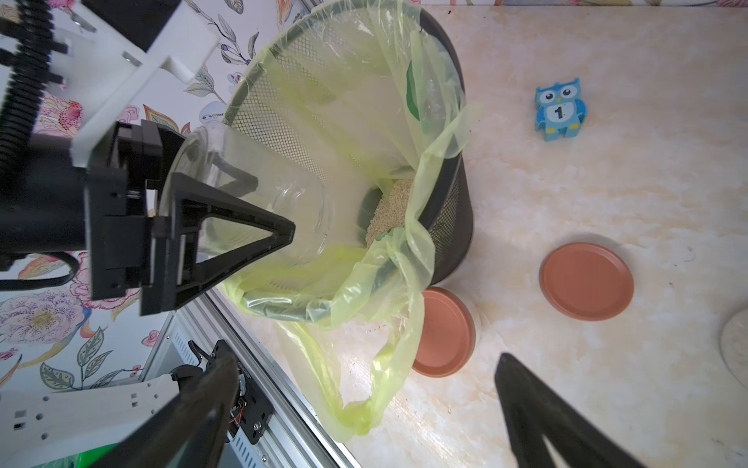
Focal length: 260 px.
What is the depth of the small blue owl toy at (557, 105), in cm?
34.2
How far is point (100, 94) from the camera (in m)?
0.124
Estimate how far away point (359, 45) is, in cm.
22.4
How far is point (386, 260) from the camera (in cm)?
14.0
